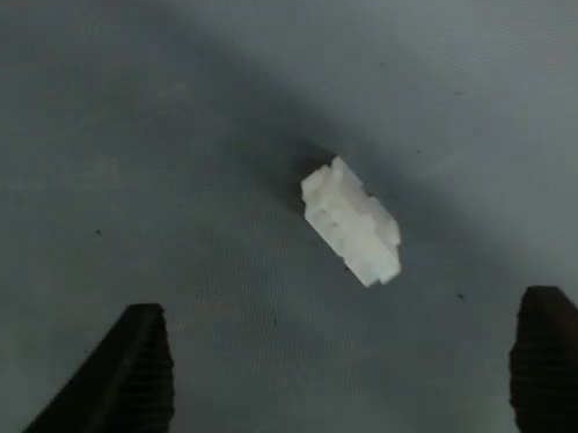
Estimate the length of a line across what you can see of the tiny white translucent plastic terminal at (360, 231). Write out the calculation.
Real span: about 3.1 cm
Endpoints: (310, 173), (398, 275)
Span in the image = sqrt((398 - 310)^2 + (275 - 173)^2) = 135 px
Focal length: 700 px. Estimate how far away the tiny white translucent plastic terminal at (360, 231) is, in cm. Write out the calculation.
Depth = focal length * real span / span in the image = 700 * 3.1 / 135 = 16.1 cm
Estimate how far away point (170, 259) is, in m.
0.171
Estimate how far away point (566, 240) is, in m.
0.173
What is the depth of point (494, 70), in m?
0.161
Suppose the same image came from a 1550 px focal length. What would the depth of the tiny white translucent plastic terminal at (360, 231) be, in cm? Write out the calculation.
Depth = focal length * real span / span in the image = 1550 * 3.1 / 135 = 35.6 cm
